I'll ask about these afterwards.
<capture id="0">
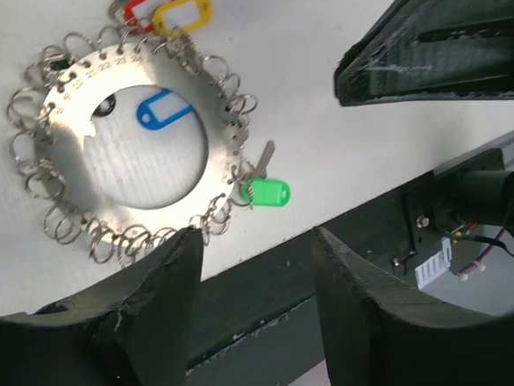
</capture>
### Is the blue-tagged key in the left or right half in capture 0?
left

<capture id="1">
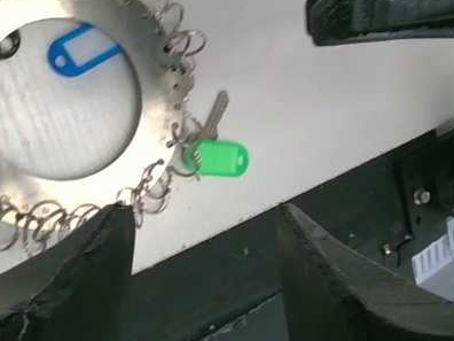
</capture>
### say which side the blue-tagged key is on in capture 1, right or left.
left

